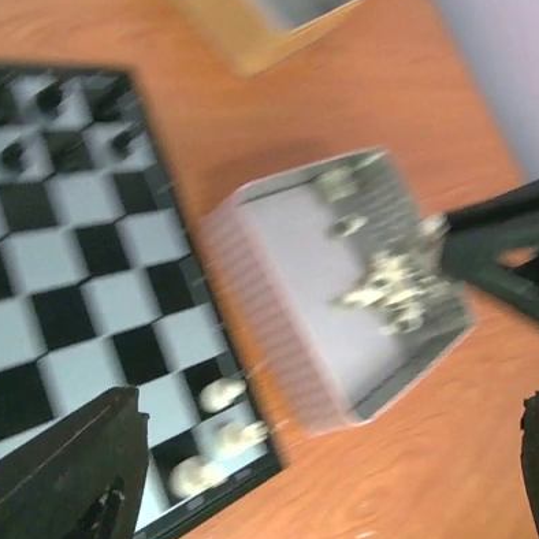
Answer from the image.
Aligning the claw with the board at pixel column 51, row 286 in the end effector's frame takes 148 mm left and 73 mm down.
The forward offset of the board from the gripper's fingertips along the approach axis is 165 mm.
